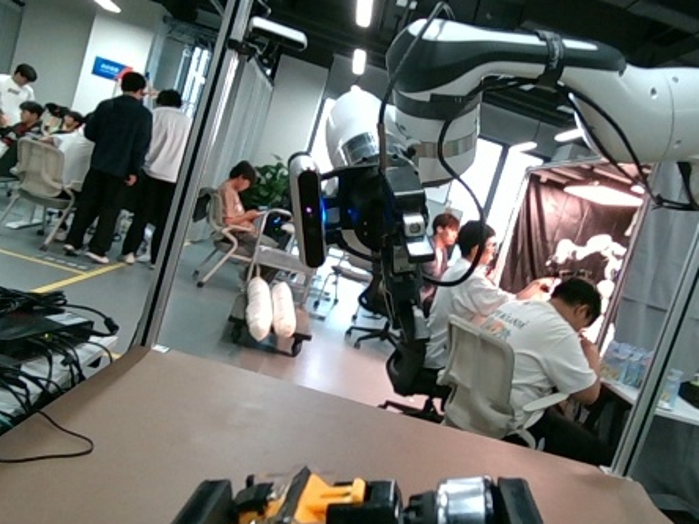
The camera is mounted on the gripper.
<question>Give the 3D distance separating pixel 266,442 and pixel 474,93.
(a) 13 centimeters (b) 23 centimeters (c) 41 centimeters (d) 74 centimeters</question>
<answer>d</answer>
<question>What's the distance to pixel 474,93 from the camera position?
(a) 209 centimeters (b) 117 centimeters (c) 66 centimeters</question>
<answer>c</answer>
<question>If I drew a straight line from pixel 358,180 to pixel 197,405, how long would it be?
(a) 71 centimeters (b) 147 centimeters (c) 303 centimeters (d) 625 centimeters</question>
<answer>a</answer>
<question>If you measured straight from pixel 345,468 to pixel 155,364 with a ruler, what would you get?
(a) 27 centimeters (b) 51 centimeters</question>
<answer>b</answer>
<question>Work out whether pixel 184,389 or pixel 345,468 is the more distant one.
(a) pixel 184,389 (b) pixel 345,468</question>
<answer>a</answer>
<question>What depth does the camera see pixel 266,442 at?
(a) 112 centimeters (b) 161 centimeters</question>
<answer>a</answer>
